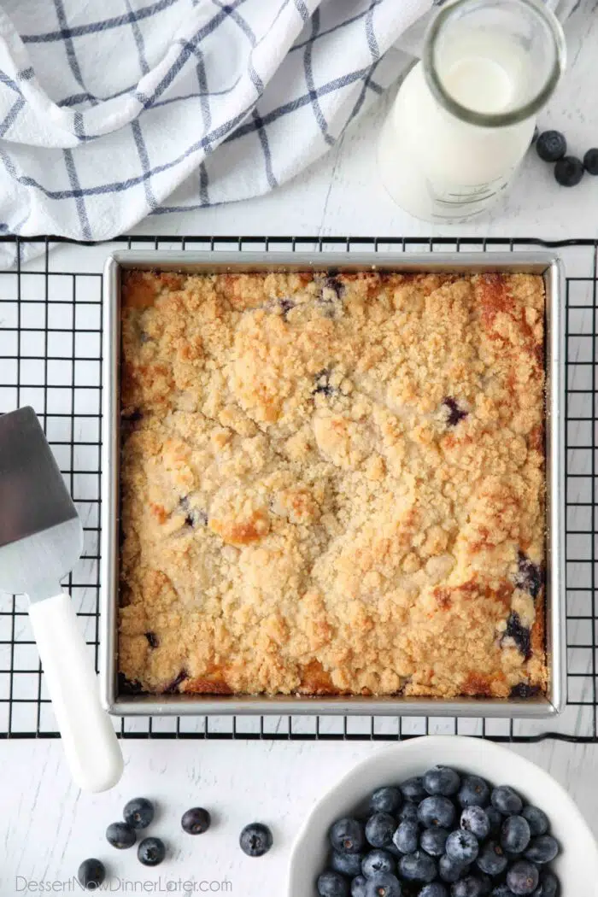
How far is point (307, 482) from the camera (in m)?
0.948
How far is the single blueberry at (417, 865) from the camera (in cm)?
94.9
